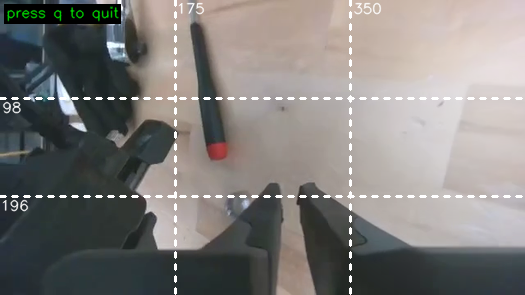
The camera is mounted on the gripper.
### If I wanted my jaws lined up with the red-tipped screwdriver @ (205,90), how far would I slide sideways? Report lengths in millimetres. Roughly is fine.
left 56

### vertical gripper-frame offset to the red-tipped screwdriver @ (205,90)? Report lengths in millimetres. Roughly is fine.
up 26

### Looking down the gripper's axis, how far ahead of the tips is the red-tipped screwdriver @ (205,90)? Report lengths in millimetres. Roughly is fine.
102

